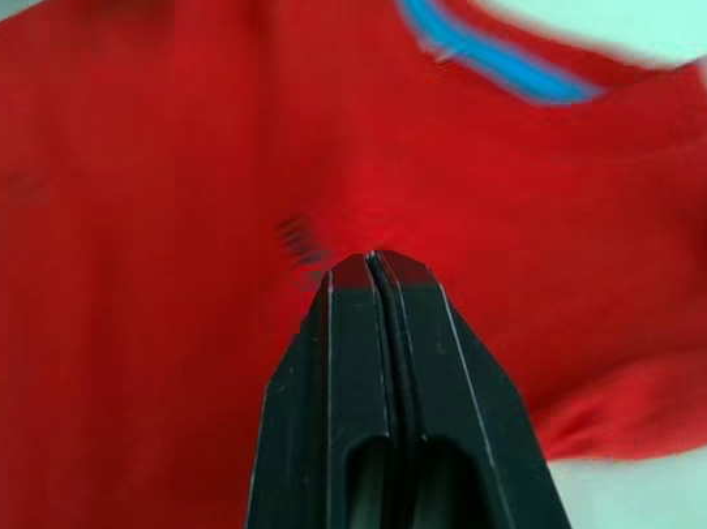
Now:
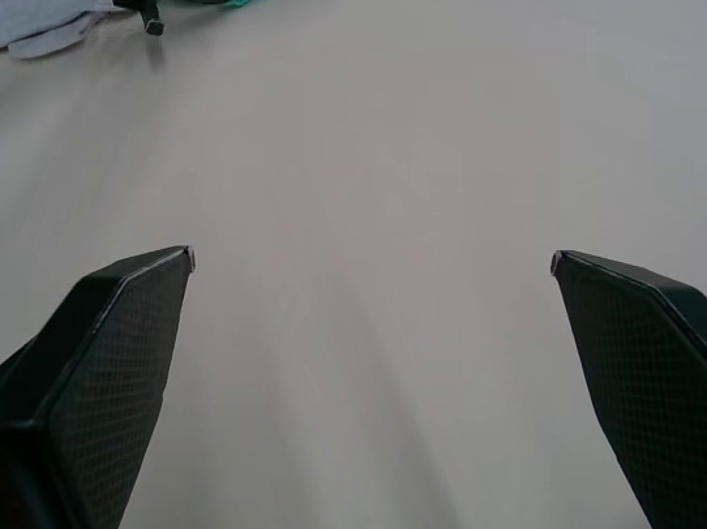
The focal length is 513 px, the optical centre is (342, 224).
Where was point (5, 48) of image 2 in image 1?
out of view
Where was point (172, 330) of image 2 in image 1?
on the gripper
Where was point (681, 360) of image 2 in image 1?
on the gripper
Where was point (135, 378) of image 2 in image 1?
on the gripper
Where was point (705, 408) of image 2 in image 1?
on the gripper
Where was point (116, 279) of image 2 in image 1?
on the gripper
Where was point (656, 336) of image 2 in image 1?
on the gripper
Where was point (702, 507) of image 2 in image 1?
on the gripper
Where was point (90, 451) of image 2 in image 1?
on the gripper
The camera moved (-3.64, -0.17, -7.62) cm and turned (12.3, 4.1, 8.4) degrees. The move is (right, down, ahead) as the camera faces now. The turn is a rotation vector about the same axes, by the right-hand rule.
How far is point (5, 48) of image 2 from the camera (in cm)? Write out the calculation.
In image 1: out of view, so can't triangulate
Depth by eye ≈ 45.8 cm
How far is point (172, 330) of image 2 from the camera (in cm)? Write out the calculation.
In image 1: it moves with the camera, so can't triangulate
Depth by eye ≈ 9.2 cm
